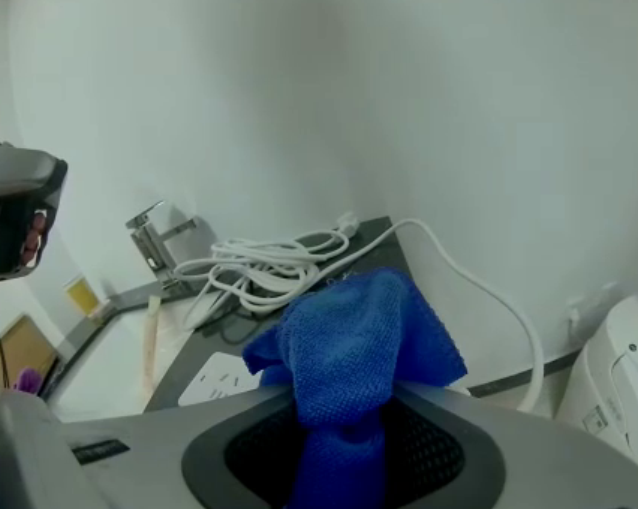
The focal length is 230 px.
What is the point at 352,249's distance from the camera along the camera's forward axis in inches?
13.84

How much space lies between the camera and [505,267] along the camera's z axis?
443mm

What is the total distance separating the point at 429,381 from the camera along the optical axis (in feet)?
0.32

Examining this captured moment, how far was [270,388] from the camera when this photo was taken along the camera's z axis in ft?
0.29

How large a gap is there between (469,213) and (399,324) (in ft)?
1.47

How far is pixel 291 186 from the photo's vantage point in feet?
1.51

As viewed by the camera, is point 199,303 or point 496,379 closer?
point 199,303

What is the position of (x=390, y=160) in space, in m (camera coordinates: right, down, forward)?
(0.134, -0.183, 0.410)

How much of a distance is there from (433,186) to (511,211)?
0.20 m

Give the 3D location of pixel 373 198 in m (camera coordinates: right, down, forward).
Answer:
(0.108, -0.114, 0.442)

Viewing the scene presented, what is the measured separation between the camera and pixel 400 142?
393 mm

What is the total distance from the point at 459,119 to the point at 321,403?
1.646 feet

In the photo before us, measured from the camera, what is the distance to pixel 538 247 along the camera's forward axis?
411mm

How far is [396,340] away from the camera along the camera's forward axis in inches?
3.37

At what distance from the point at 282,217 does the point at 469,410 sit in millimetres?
470

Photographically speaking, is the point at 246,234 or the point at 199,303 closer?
the point at 199,303

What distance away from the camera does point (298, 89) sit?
0.39 m

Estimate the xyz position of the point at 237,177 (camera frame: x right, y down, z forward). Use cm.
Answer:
(-17.5, -16.4, 47.0)

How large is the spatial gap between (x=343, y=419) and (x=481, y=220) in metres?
0.51

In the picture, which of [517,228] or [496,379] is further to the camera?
[496,379]

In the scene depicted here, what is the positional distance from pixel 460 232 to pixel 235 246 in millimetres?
444
